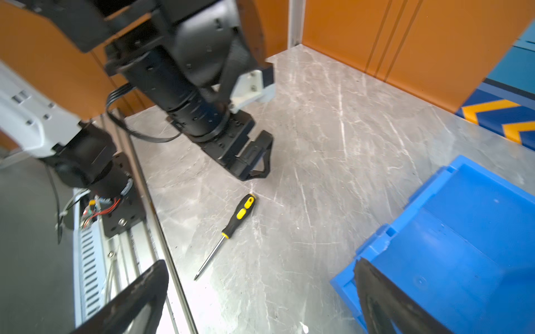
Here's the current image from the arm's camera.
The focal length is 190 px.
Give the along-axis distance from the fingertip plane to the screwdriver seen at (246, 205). Around 20.4 centimetres to go.
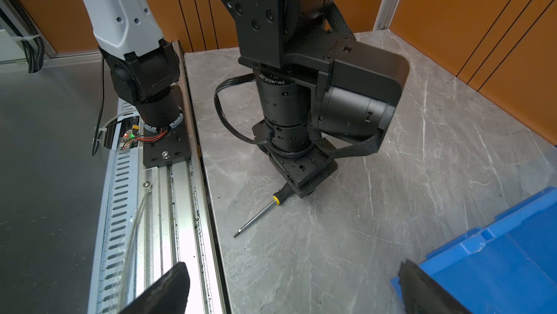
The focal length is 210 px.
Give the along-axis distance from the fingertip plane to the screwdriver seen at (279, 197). Around 18.6 centimetres to go.
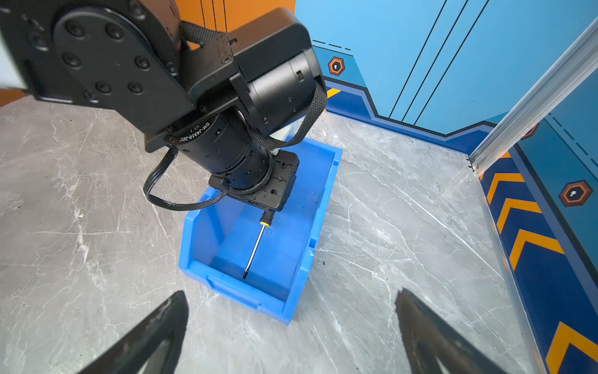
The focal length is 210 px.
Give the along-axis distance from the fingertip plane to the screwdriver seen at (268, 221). Around 15.5 centimetres to go.
